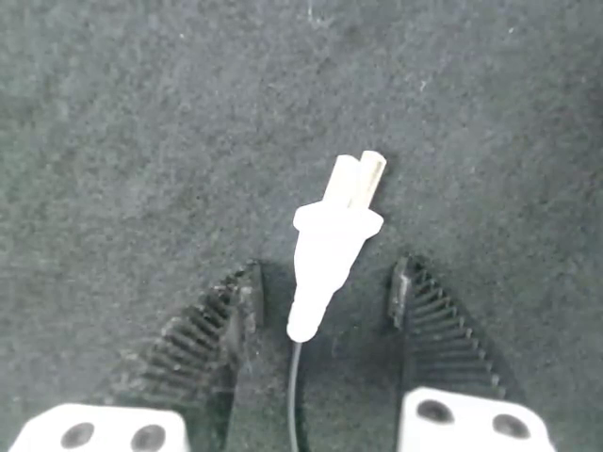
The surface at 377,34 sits 103 millimetres from the camera.
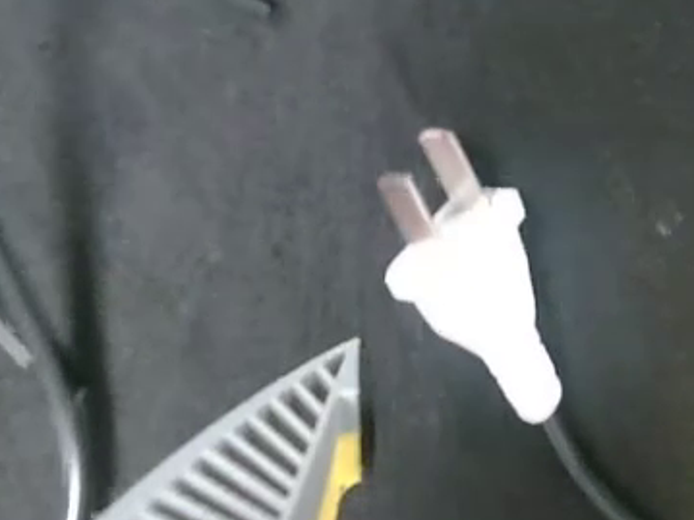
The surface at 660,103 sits 136 millimetres from the camera.
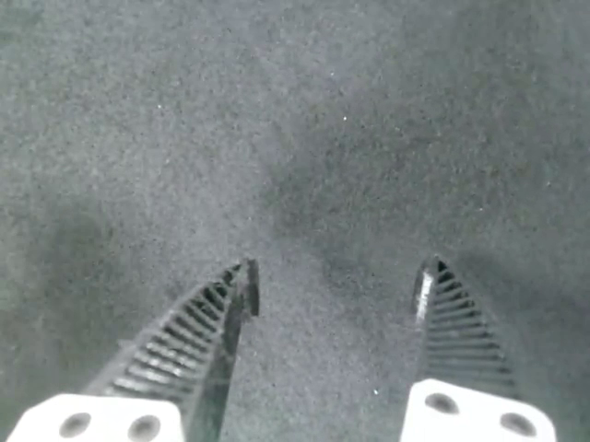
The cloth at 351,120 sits 135 millimetres from the camera.
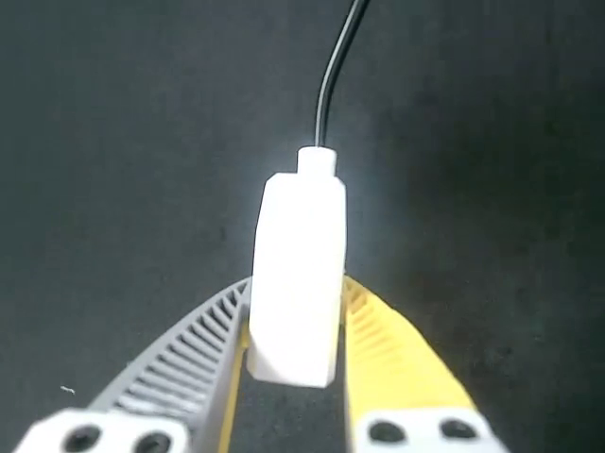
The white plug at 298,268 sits 112 millimetres from the camera.
